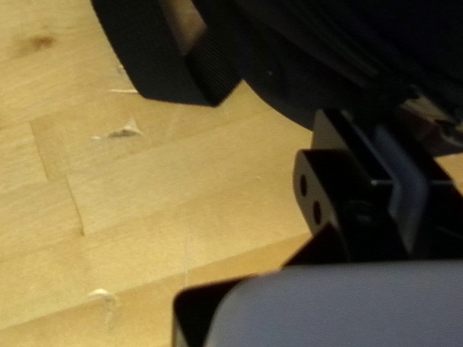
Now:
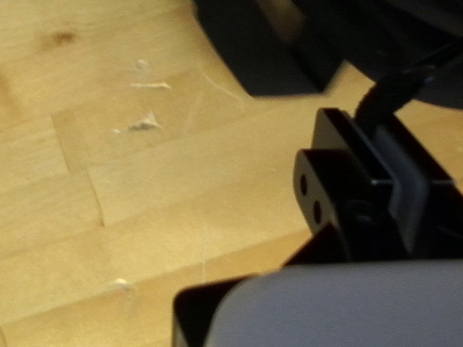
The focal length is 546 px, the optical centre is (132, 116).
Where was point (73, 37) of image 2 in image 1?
[52, 41]
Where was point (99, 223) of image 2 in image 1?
[79, 232]
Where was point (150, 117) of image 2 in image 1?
[132, 124]
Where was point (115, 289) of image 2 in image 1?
[95, 299]
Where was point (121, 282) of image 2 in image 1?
[102, 292]
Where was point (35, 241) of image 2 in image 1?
[14, 251]
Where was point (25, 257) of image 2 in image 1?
[3, 268]
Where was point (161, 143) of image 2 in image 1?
[142, 150]
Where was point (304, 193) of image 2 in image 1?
on the gripper
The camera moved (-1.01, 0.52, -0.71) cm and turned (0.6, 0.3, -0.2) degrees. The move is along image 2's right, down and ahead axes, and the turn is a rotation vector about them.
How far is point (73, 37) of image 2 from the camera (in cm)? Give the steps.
In image 1: (52, 41)
Lens distortion: small
Without the rotation = (52, 41) rotated by (-0.6, -0.3, 0.2) degrees = (49, 46)
Shift in x = 49 - 73 = -24 px
Pixels from centre = 49 - 132 = -83 px
Depth = (focal length * move right - pixels from centre * move ahead) / shift = (546 * (-1.01) - (-83) * (-0.71)) / (-24) = (-551.46 - 58.93) / (-24) = -610.39 / (-24) = 25.4 cm
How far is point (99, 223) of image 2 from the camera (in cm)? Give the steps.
In image 1: (79, 232)
Lens distortion: small
Without the rotation = (79, 232) rotated by (-0.6, -0.3, 0.2) degrees = (76, 238)
Shift in x = 76 - 99 = -23 px
Pixels from centre = 76 - 132 = -56 px
Depth = (focal length * move right - pixels from centre * move ahead) / shift = (546 * (-1.01) - (-56) * (-0.71)) / (-23) = (-551.46 - 39.76) / (-23) = -591.22 / (-23) = 25.7 cm
